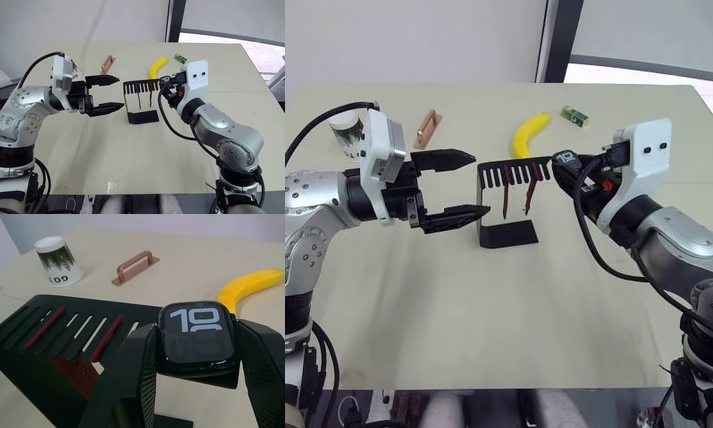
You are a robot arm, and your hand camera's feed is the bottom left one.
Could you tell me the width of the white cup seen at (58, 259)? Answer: 6.5 cm
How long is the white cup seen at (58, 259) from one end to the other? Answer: 11.1 cm
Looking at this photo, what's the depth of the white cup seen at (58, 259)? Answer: 45.7 cm
